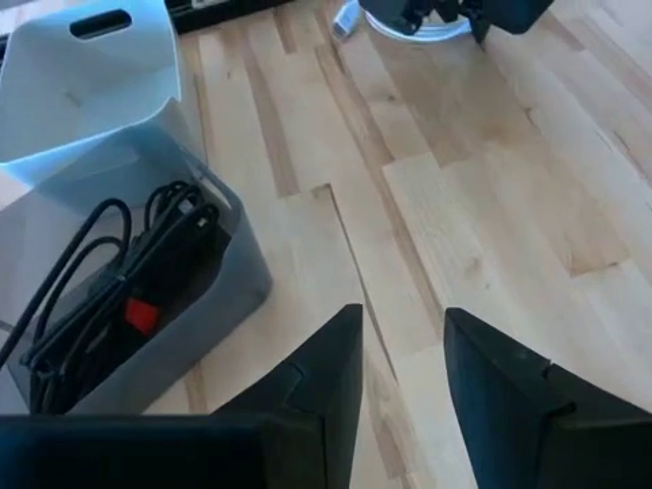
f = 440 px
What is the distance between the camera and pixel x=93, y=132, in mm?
It's roughly 445 millimeters from the lens.

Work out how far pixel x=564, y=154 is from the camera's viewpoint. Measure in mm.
Roughly 329 millimeters from the viewpoint.

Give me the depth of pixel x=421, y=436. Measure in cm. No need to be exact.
The camera is 25 centimeters from pixel x=421, y=436.

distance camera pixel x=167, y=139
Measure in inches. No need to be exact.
The depth is 13 inches.

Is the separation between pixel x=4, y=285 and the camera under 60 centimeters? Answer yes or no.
Yes

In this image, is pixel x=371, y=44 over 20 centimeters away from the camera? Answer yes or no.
Yes

